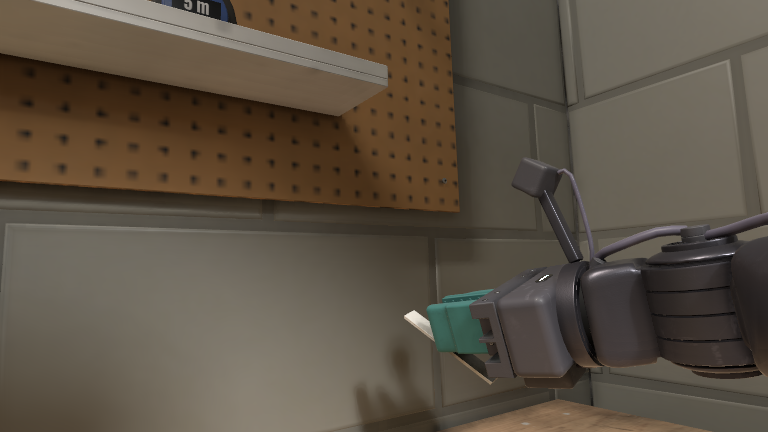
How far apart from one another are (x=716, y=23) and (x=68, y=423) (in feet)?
2.858

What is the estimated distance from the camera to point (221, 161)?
0.467 m

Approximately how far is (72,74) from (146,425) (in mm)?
306

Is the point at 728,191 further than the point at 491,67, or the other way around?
the point at 491,67

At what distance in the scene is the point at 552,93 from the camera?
0.830 metres

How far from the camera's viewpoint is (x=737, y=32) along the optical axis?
0.641 meters

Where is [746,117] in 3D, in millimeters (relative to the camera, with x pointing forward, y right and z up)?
(629, 470, 128)

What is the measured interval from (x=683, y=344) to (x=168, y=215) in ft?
1.376

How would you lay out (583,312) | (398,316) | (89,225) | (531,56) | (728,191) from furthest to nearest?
(531,56) > (728,191) > (398,316) > (89,225) > (583,312)

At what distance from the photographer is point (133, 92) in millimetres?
430

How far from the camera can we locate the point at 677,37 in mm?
703

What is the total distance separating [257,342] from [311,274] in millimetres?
90

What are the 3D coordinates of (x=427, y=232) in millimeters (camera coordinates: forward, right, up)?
(635, 57, -22)

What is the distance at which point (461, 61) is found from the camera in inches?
27.97

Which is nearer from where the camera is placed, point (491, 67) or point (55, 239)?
point (55, 239)

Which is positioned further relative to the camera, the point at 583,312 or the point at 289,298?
the point at 289,298

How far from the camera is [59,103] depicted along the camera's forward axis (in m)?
0.397

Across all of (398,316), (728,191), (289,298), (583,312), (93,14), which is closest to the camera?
(583,312)

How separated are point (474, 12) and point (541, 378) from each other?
1.912 feet

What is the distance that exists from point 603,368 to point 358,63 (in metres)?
0.624

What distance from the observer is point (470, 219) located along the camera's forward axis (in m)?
0.681

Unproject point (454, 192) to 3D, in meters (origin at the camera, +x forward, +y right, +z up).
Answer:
(0.637, 0.093, 0.031)

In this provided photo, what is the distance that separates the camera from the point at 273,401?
19.28 inches
